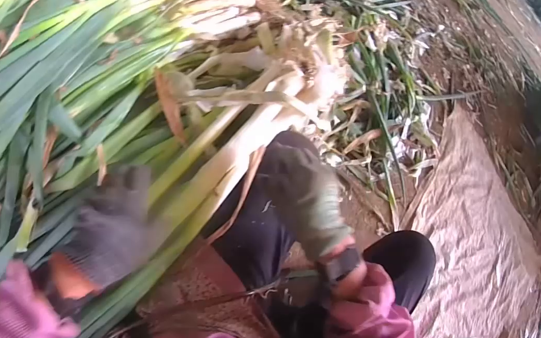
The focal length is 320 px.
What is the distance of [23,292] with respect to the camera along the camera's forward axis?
0.698 ft

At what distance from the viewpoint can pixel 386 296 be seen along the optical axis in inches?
13.67

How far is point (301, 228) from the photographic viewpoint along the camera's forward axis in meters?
0.370

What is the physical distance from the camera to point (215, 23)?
0.571 metres

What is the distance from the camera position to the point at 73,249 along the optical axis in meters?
0.262

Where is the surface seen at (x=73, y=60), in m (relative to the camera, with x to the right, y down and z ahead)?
(-0.261, -0.159, 0.363)

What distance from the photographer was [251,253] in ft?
1.545

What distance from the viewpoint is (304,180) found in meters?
0.370

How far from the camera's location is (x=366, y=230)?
1.037 metres

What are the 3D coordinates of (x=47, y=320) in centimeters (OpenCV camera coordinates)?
(-19.2, 14.1, 21.1)

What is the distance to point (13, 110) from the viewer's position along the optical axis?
0.307 m

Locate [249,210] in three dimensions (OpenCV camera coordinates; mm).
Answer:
(-30, 59, 461)
